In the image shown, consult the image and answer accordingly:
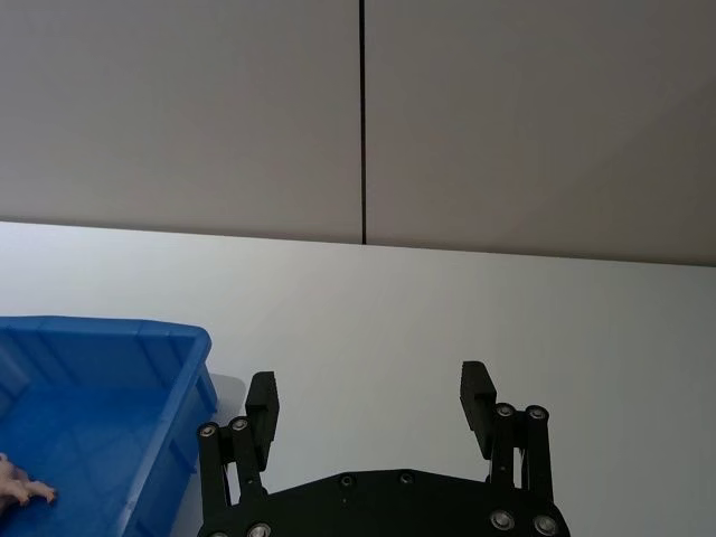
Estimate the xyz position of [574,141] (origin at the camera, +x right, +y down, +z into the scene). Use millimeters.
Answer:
(194, -113, 389)

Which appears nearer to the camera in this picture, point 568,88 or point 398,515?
point 398,515

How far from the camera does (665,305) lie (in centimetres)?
40.8

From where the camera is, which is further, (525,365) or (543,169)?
(543,169)

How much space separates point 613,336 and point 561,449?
129mm

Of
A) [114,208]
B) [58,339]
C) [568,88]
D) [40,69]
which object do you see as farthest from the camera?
[114,208]

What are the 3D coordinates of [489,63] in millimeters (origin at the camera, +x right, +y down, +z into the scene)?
(109, -168, 358)

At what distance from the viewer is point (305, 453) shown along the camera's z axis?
0.311m

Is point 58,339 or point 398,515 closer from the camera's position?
point 398,515

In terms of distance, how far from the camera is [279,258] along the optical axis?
47.2cm

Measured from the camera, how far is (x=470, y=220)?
0.458 meters

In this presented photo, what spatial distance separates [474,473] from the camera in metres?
0.296

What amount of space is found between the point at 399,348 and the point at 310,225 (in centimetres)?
18.5

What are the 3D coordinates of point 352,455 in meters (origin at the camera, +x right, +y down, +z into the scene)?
(-0.002, 0.132, 0.309)

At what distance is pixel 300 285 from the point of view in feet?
1.444

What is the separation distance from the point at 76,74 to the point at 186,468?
373mm

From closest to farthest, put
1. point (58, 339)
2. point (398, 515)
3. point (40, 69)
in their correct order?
point (398, 515) < point (58, 339) < point (40, 69)

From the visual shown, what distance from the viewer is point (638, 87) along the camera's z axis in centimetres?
35.2

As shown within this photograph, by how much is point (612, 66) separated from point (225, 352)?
394mm

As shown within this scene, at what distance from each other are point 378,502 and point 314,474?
0.695 ft

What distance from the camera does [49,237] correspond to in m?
0.510

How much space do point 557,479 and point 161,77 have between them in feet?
1.515

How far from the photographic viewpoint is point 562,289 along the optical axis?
429 millimetres
